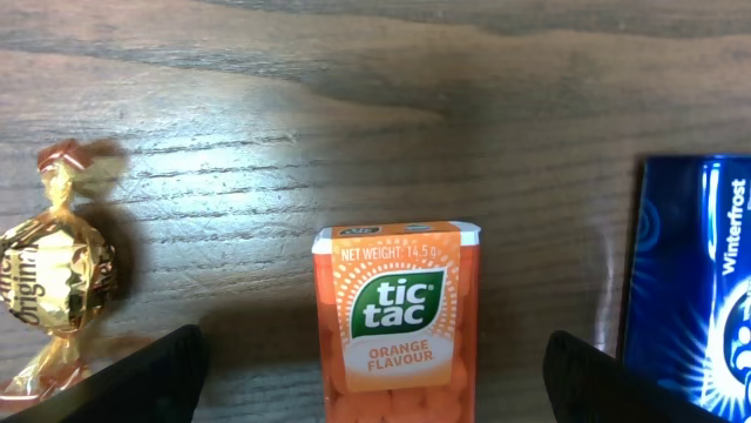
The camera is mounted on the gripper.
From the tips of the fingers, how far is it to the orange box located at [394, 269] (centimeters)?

2.7 cm.

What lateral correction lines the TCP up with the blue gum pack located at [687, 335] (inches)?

3.0 in to the right.

